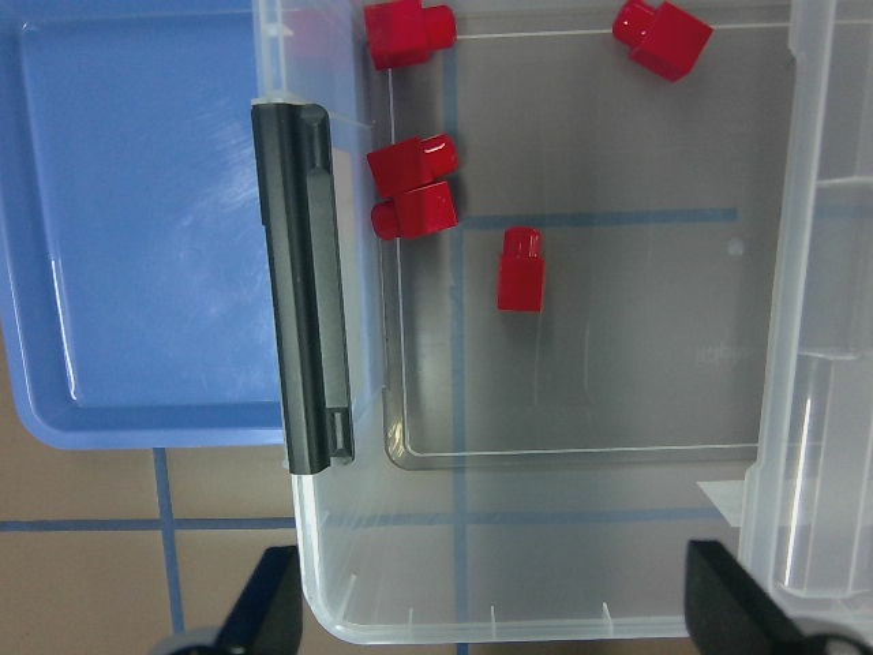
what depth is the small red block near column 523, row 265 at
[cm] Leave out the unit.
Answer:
43.6
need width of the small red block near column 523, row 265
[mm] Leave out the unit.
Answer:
31
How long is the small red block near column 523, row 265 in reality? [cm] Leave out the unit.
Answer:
5.7
